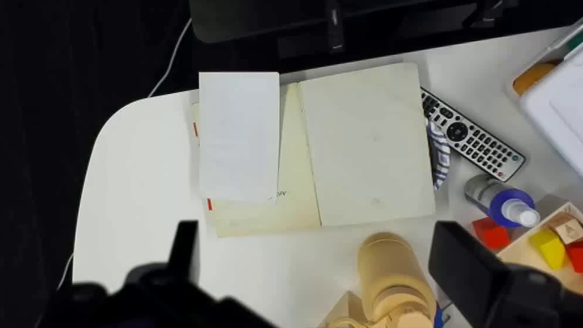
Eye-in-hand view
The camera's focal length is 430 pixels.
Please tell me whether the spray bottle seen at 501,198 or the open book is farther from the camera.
The open book
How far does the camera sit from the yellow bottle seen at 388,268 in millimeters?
580 millimetres
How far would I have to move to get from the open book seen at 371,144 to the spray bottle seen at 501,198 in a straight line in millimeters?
192 millimetres
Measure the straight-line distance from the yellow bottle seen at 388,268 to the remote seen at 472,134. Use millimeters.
256 millimetres
